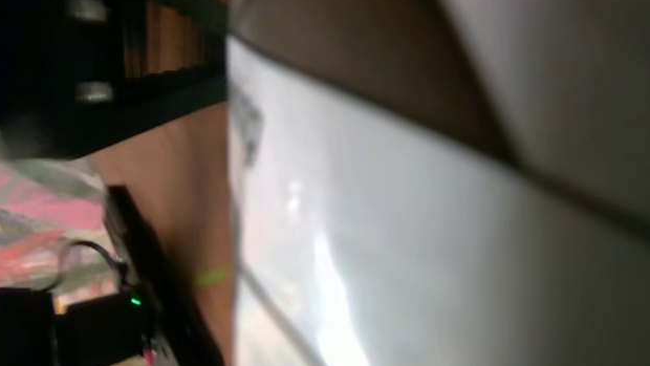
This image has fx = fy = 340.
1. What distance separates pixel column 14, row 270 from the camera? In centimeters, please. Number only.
79.4
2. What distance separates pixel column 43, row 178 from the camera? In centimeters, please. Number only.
75.1
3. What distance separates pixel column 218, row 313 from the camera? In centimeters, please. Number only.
27.0
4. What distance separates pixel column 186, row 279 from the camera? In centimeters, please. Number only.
31.3
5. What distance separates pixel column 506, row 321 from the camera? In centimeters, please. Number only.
11.1
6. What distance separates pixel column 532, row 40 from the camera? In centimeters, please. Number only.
9.8
